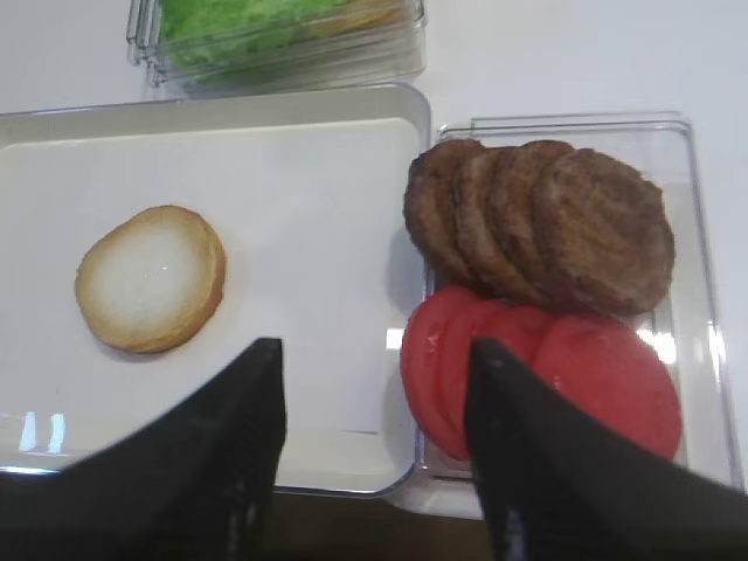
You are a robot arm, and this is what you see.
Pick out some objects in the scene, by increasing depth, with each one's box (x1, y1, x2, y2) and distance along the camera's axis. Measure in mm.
- red tomato slice: [401, 286, 478, 459]; 260 mm
- brown burger patty: [487, 140, 579, 309]; 275 mm
- red tomato slice: [533, 314, 683, 459]; 280 mm
- red tomato slice: [480, 306, 554, 365]; 282 mm
- brown burger patty: [403, 139, 485, 288]; 283 mm
- brown burger patty: [533, 150, 674, 316]; 285 mm
- brown burger patty: [455, 148, 547, 305]; 285 mm
- clear plastic container: [417, 112, 742, 487]; 302 mm
- bread bun: [75, 206, 226, 353]; 353 mm
- clear plastic container: [127, 0, 425, 96]; 376 mm
- white tray: [0, 85, 430, 493]; 383 mm

